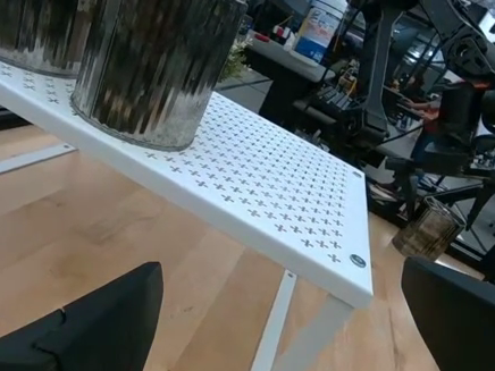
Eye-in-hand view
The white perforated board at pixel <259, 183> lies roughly 12.9cm from the fingertips.
